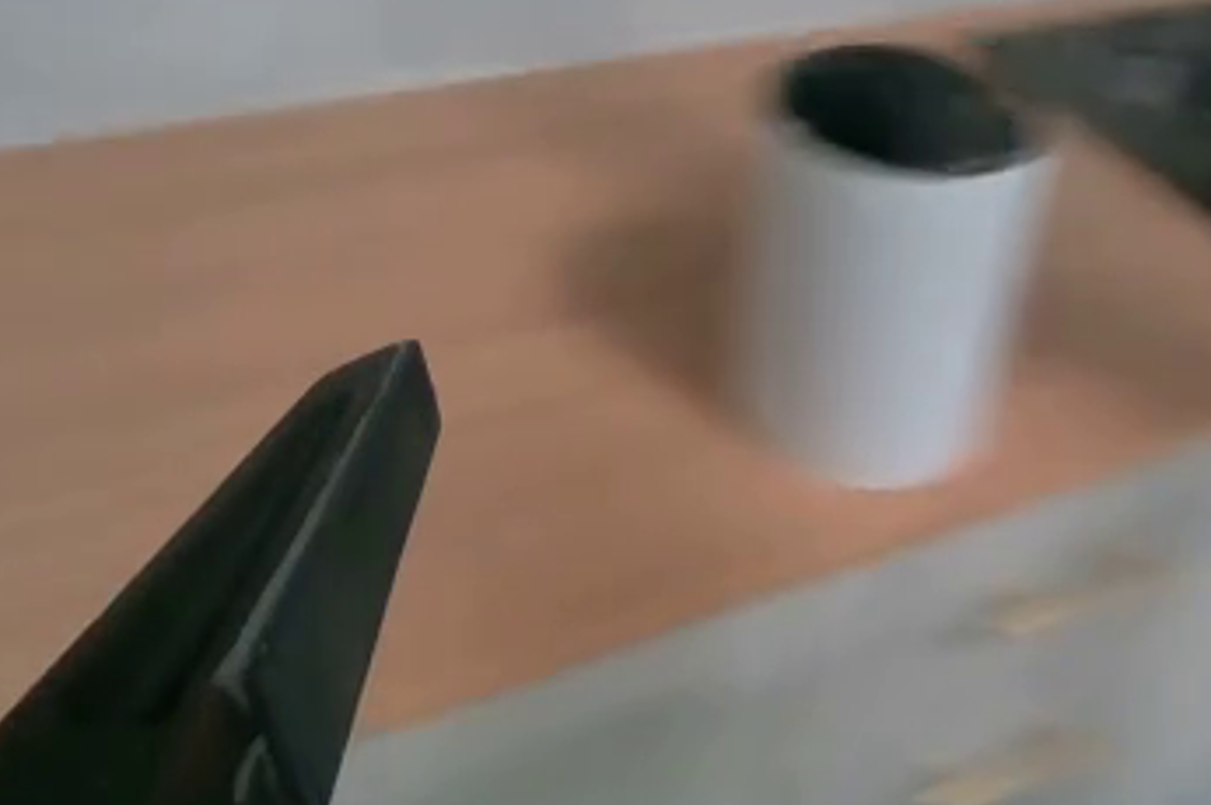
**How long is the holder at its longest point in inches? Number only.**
9.1

